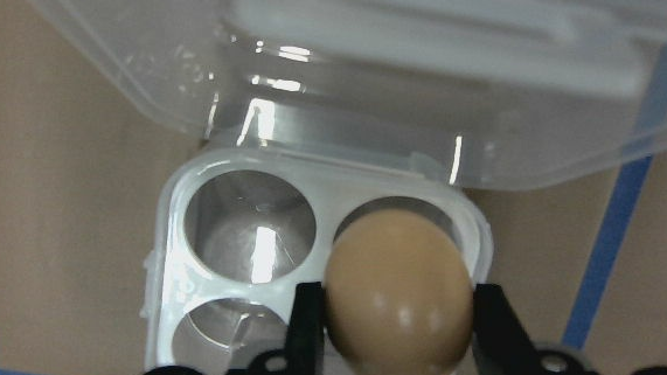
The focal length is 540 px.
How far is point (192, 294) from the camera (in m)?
0.179
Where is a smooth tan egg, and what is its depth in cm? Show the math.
Position in the image: (397, 286)
Endpoints: (326, 301), (472, 301)
Size in pixels = 472 − 326 = 146 px
Physical size ≈ 3.8 cm
Depth = focal length × physical size / size in pixels = 540 × 3.8 / 146 = 14.1 cm
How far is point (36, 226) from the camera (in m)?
0.199
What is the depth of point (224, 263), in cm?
18.1
